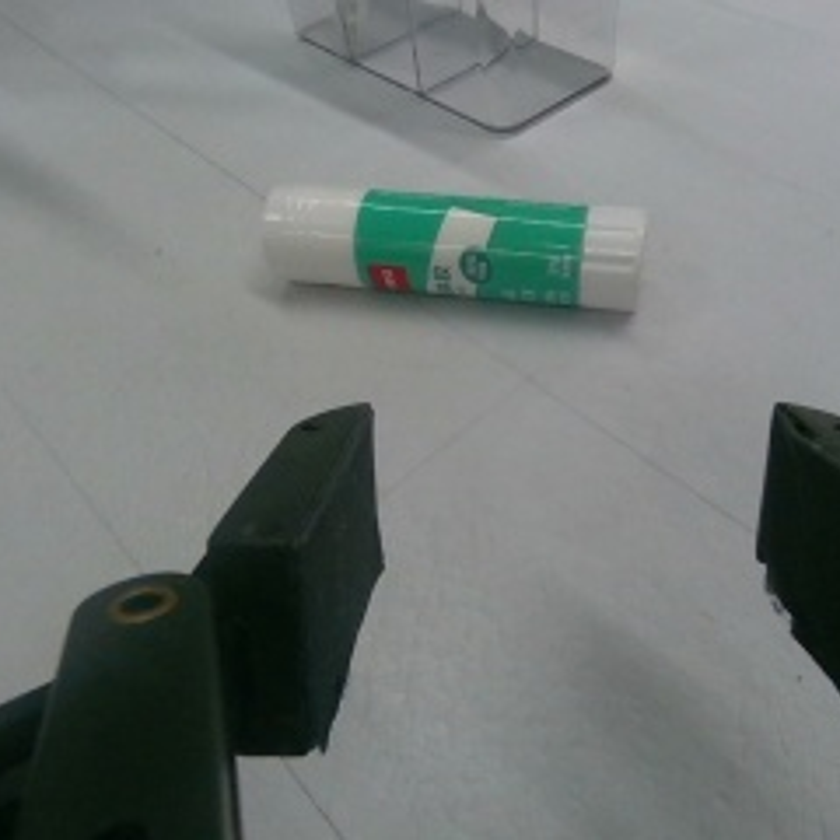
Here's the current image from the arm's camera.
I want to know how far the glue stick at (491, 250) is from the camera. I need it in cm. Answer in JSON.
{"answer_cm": 18}
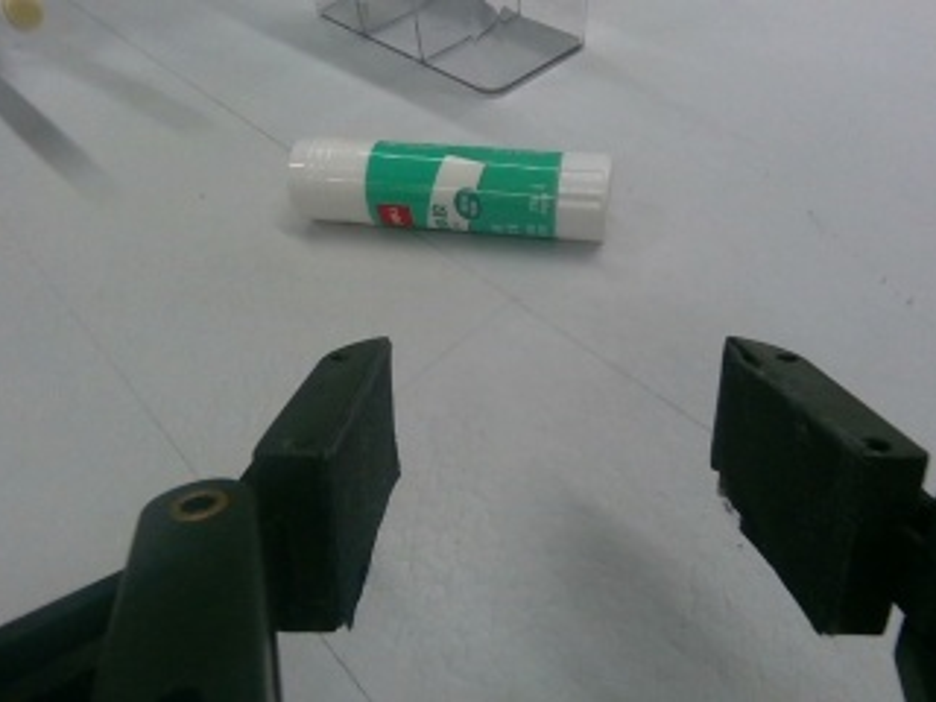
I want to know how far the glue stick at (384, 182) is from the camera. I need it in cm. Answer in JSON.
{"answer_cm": 19}
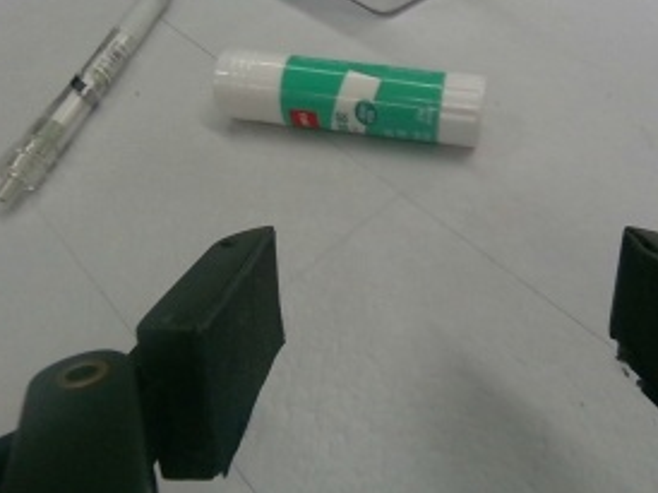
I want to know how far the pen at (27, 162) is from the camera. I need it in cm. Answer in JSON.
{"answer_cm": 18}
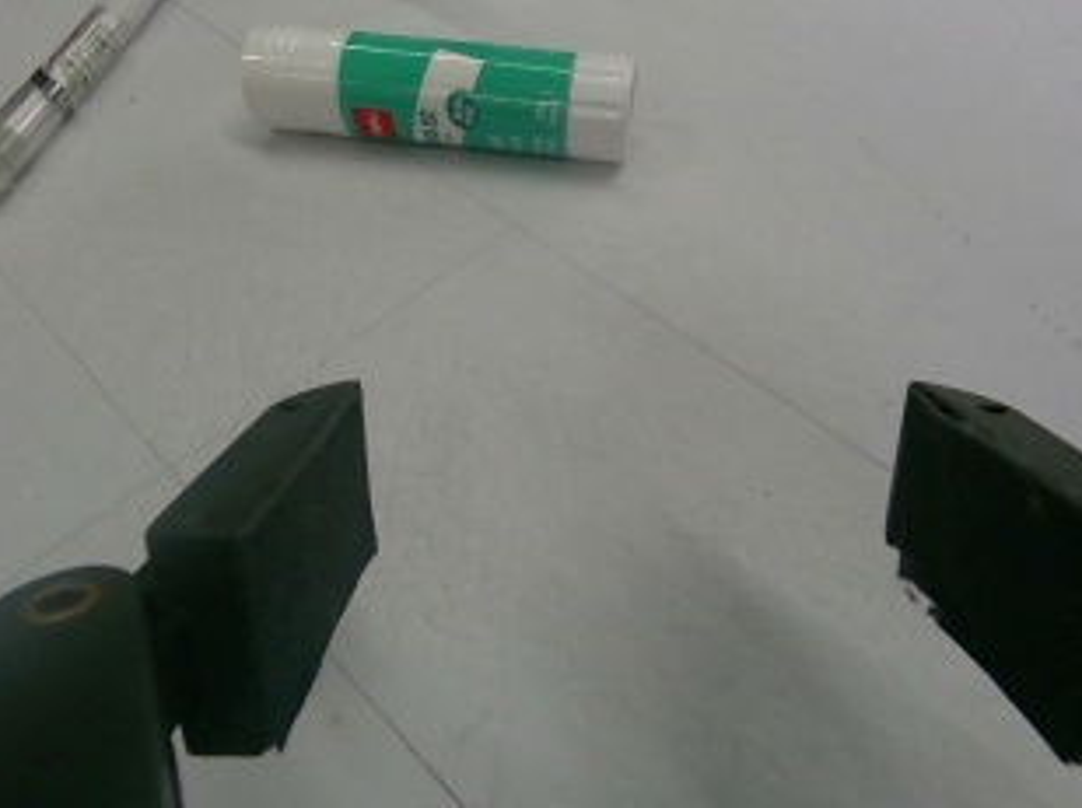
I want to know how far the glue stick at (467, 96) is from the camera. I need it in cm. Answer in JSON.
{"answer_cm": 18}
